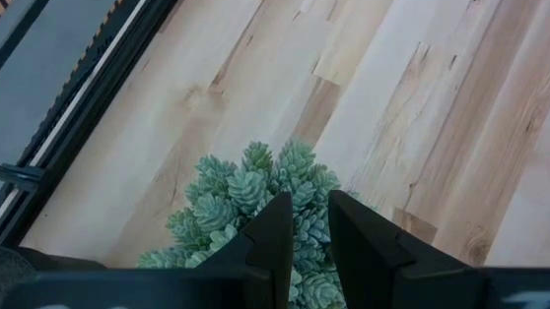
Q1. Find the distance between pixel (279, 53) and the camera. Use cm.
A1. 34.4 centimeters

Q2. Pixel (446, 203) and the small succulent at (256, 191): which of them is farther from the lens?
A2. pixel (446, 203)

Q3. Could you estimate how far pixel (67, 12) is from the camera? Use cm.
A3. 155.0 centimeters

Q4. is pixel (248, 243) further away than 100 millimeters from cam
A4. no

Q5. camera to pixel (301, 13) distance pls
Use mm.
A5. 351 millimeters

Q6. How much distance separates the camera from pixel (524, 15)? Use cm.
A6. 31.2 centimeters

